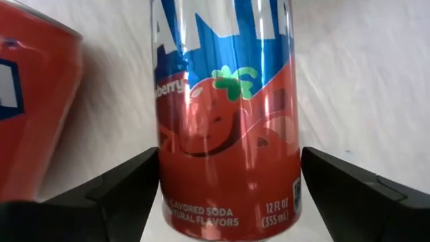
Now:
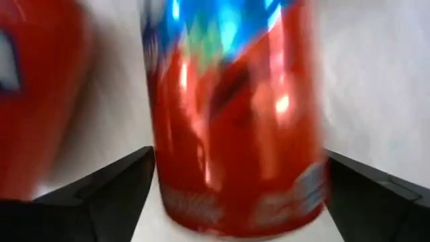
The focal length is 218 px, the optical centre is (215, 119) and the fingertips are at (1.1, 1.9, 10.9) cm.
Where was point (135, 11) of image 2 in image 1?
[121, 34]
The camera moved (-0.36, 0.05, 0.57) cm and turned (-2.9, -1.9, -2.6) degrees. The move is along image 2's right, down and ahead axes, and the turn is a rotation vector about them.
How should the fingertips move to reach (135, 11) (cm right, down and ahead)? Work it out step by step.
Same point in image 1: (121, 34)
Lens distortion: small
Corrected for the turn = (121, 34) rotated by (2.9, 1.9, 2.6) degrees = (132, 18)
Disparity in y = 18 - 11 = 7 px, too small to triangulate
Estimated depth ~ 12.4 cm
Right of the camera = (x - centre x) * depth / focal length = (135 - 215) * 12.4 / 218 = -4.6 cm
Down from the camera = (y - centre y) * depth / focal length = (11 - 119) * 12.4 / 218 = -6.1 cm
Offset = (right, down, depth) - fingertips = (-4.6, -6.1, 12.4) - (1.1, 1.9, 10.9) = (-5.7, -8.0, 1.5) cm
Would closing now pinch that exact spot? no
